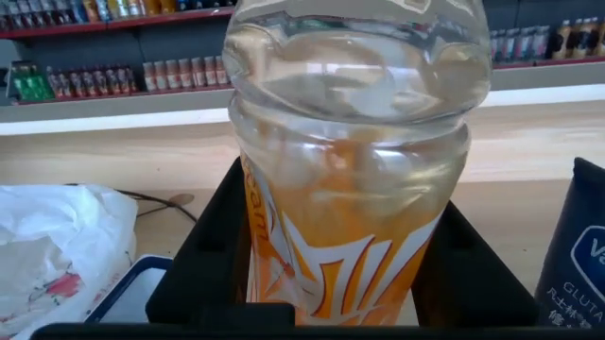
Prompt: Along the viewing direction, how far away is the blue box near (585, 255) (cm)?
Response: Roughly 14.4 cm.

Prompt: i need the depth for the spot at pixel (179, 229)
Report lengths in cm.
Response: Roughly 46.8 cm.

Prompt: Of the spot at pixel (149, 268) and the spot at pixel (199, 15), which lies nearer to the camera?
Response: The spot at pixel (149, 268).

